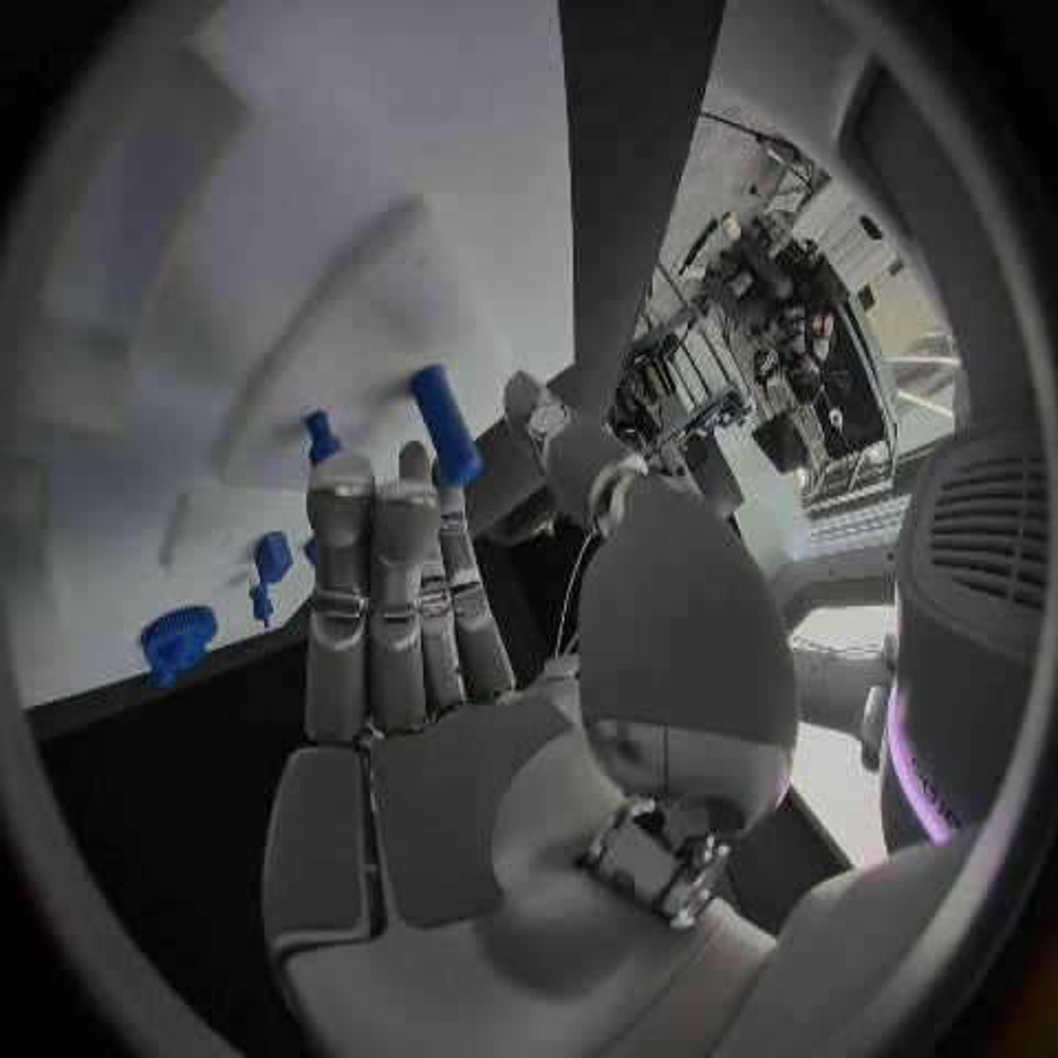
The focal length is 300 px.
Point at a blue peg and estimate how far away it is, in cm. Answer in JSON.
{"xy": [444, 424], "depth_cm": 11.3}
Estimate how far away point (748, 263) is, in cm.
140.2
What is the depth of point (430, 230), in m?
0.07
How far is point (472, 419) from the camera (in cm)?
19.2
